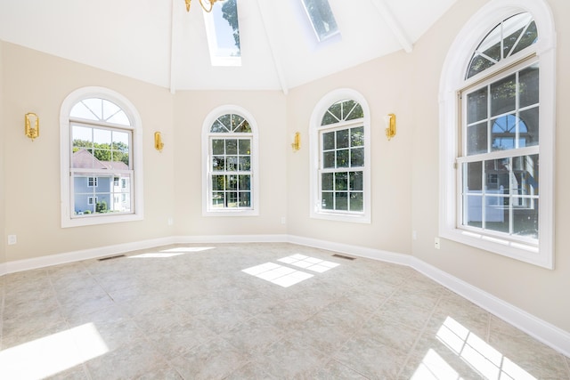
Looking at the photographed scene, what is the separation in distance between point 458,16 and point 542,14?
3.11ft

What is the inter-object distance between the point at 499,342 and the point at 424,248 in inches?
57.4

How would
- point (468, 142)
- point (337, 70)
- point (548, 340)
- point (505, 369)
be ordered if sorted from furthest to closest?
point (337, 70) > point (468, 142) > point (548, 340) > point (505, 369)

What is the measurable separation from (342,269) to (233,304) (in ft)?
5.13

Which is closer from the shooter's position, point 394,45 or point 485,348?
point 485,348

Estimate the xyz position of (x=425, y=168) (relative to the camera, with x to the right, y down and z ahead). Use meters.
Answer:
(1.76, -0.27, 3.15)

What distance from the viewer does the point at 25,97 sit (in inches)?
130

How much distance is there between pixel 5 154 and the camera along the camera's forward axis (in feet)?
10.4

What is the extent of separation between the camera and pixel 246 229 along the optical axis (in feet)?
15.8

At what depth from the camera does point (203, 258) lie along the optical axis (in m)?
3.78

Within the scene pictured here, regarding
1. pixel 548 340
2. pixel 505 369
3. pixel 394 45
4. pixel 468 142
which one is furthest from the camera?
pixel 394 45

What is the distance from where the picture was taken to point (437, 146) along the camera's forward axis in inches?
116

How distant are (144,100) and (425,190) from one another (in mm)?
4680

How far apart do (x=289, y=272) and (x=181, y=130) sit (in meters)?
3.35

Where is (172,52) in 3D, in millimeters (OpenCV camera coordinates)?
(-1895, -2322, 4230)

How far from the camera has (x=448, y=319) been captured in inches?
80.9

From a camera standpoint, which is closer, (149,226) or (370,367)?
(370,367)

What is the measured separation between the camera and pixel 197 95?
15.5 feet

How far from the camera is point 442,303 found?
2.35 meters

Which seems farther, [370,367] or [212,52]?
[212,52]

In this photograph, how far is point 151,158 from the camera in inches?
177

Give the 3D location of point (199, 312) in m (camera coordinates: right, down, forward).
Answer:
(-0.74, 1.06, 2.17)

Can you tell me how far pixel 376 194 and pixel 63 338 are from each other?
12.0 ft
